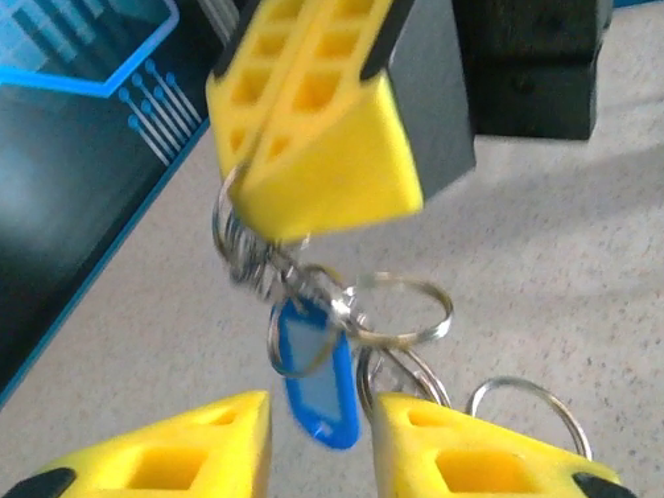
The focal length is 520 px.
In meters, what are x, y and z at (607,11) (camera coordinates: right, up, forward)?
(0.069, 0.059, 0.127)

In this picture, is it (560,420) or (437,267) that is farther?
(437,267)

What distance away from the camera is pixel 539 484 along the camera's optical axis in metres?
0.06

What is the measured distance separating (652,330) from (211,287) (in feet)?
1.40

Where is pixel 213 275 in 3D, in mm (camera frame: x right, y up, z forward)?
(-140, -31, 603)

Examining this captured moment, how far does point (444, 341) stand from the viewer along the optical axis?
430 millimetres

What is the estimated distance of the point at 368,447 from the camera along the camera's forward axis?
39.8 centimetres

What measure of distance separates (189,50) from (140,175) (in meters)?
0.24

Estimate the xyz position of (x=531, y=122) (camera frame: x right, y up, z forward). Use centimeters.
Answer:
(5.7, 3.6, 14.6)

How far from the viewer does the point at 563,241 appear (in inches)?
17.57

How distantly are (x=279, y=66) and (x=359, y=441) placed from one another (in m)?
0.35

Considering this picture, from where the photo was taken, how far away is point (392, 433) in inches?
2.93

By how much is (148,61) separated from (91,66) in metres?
0.10

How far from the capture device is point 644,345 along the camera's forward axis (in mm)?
366

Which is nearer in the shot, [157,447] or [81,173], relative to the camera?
[157,447]

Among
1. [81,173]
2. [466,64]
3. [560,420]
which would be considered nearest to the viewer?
[466,64]

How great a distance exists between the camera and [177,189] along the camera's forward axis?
766 millimetres

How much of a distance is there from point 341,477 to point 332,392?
1.030 feet

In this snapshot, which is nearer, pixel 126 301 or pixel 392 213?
pixel 392 213

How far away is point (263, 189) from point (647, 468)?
33.3 cm

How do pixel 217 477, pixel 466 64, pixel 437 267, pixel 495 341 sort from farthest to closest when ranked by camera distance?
pixel 437 267, pixel 495 341, pixel 466 64, pixel 217 477

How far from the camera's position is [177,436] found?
7.2 cm

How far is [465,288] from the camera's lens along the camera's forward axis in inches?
17.88
